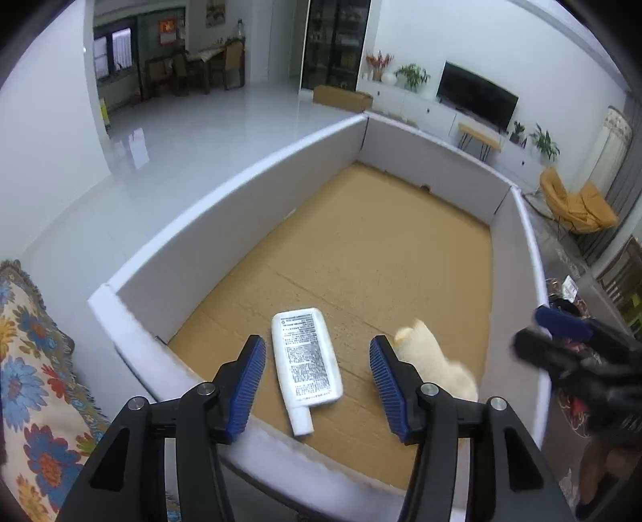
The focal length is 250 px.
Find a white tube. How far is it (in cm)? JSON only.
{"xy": [307, 363], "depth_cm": 19.4}
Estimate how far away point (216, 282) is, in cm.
24.6
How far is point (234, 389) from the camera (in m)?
0.075
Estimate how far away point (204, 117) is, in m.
2.071
